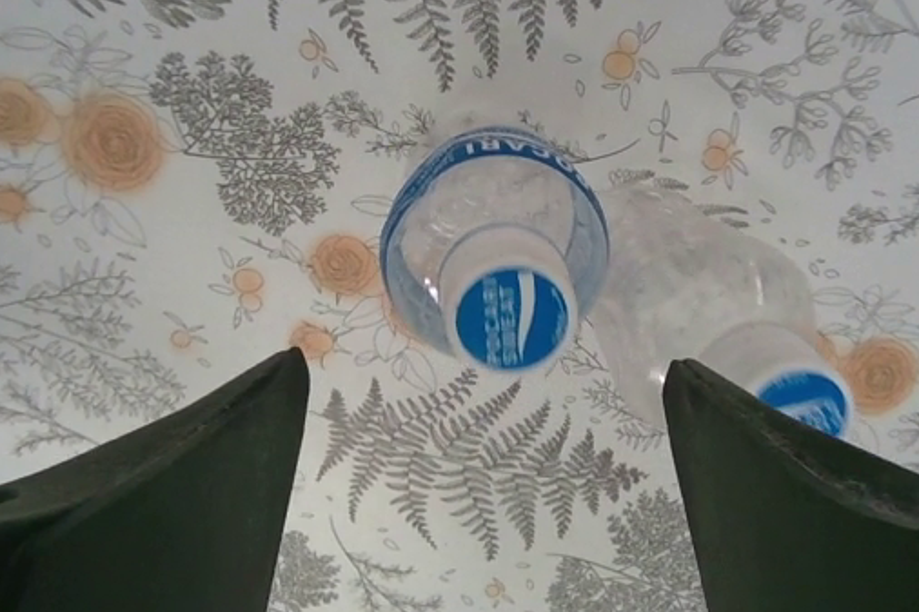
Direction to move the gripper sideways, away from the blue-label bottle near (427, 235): right.
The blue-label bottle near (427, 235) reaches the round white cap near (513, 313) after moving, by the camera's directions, 2.1 centimetres right, 1.9 centimetres down and 2.9 centimetres back.
